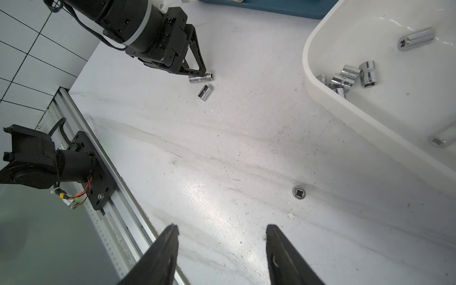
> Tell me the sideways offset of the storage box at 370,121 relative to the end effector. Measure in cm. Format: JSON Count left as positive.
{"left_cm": -14.5}
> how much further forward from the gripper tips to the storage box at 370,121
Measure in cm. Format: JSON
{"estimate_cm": 8.9}
